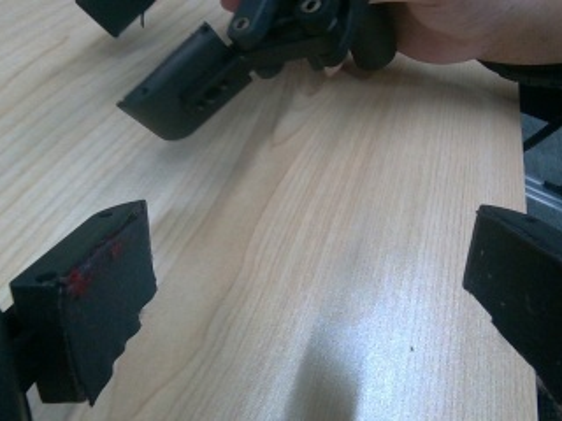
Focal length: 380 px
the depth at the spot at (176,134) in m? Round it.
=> 0.13 m
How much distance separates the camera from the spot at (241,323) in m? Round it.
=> 0.13 m
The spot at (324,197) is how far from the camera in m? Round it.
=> 0.17 m
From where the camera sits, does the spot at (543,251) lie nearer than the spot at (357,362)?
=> yep
